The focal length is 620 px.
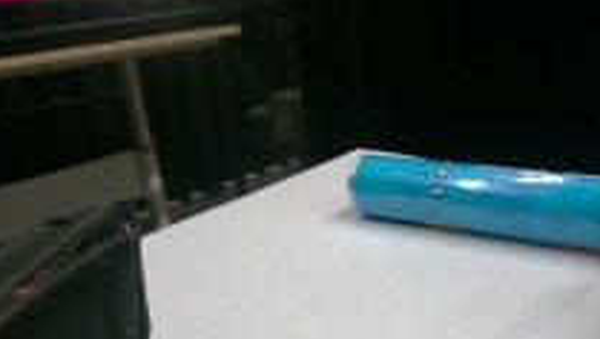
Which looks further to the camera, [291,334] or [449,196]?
[449,196]

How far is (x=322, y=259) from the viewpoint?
0.53 m

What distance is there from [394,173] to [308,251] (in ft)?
0.35

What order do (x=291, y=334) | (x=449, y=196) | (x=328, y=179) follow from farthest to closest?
(x=328, y=179), (x=449, y=196), (x=291, y=334)

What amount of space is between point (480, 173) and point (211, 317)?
0.25m

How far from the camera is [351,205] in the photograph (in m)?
0.65

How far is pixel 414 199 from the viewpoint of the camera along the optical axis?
55.0cm

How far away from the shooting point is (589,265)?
454mm

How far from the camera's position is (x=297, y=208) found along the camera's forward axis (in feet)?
2.17

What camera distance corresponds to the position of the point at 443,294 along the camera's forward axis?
445mm

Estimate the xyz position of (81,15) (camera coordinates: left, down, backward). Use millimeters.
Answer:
(582, -414, -1804)

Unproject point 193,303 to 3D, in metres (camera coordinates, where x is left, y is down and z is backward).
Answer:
(0.078, 0.101, -0.481)

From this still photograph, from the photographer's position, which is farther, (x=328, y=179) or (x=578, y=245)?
(x=328, y=179)

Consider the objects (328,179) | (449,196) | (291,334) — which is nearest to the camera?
(291,334)

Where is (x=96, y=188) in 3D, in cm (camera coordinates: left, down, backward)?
(59.7, 5.9, -195.4)

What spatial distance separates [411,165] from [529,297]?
18.3cm

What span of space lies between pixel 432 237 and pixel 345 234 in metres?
0.08

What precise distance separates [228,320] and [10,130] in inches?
67.52

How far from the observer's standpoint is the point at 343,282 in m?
0.48

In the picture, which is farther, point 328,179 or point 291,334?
point 328,179

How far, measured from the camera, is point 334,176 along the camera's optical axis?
0.75 meters

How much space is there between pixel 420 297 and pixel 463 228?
4.54 inches

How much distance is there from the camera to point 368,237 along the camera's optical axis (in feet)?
1.85
